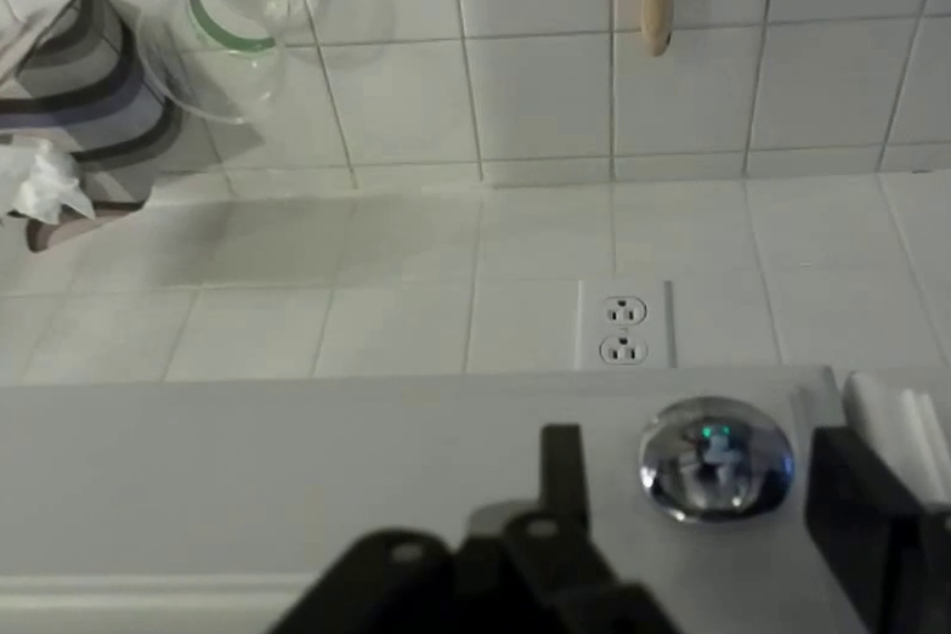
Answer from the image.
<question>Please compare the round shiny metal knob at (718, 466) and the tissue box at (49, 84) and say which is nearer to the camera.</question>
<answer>round shiny metal knob</answer>
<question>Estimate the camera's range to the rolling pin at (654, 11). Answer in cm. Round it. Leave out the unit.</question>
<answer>61</answer>
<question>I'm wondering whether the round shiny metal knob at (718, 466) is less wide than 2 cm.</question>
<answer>no</answer>
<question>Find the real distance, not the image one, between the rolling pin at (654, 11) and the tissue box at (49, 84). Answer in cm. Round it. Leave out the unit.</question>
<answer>41</answer>
